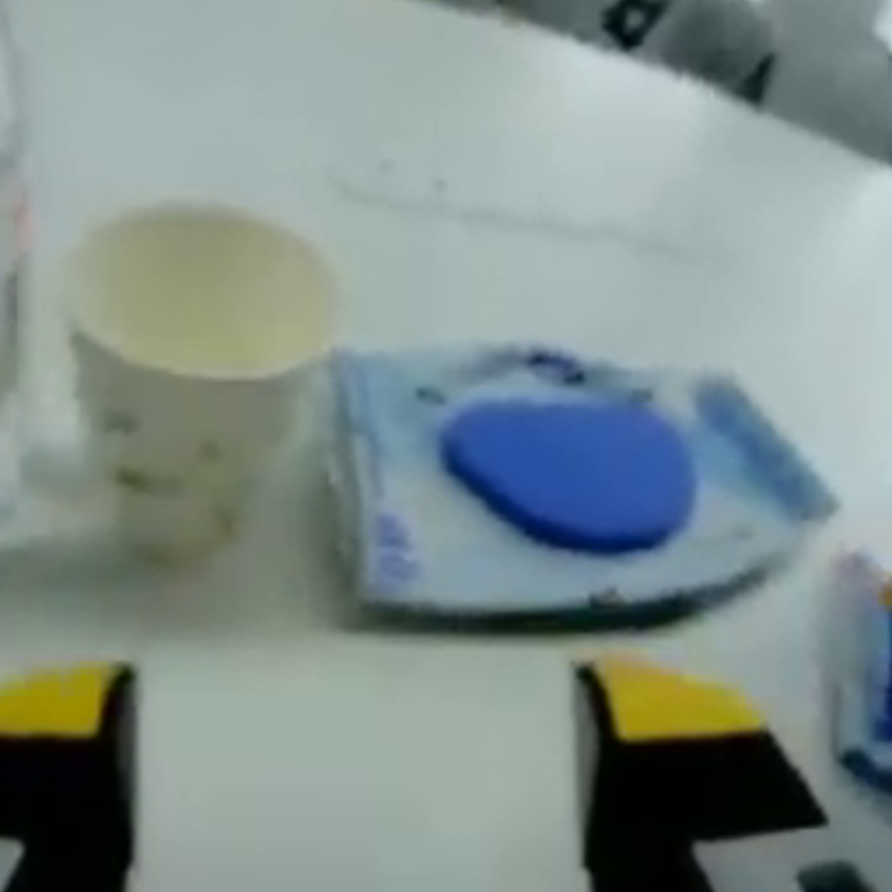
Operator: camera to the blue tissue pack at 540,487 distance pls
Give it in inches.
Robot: ~9.8 in
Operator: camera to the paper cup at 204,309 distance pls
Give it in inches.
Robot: ~7.0 in
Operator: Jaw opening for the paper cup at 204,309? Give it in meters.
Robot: ~0.051 m
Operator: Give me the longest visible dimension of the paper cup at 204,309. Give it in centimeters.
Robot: ~9.5 cm
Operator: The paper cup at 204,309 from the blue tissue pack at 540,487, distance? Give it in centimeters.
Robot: ~13.4 cm
